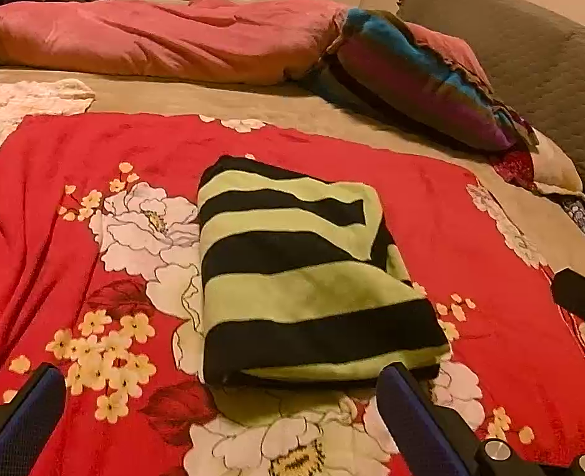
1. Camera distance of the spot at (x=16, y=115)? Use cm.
51.5
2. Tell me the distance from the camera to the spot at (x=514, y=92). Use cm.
128.1
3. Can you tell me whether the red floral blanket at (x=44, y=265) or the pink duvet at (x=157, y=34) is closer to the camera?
red floral blanket
